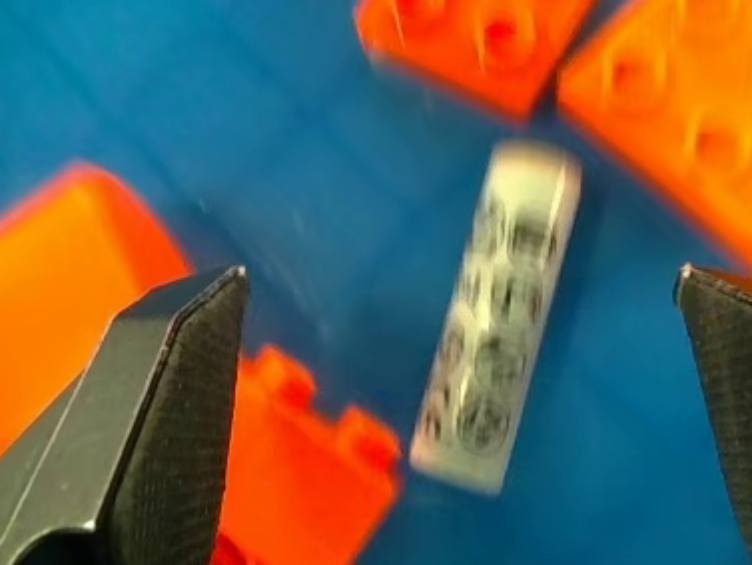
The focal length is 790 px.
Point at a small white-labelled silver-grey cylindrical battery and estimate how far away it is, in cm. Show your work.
Position in the image: (497, 318)
Opposite edges: (451, 482), (543, 145)
Size in pixels = √((543 − 451)² + (482 − 145)²) = 349 px
Real size ≈ 5.5 cm
Depth = focal length × real size ÷ size in pixels = 790 × 5.5 ÷ 349 = 12.4 cm
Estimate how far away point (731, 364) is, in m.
0.088
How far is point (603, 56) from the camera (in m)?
0.119
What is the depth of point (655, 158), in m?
0.114
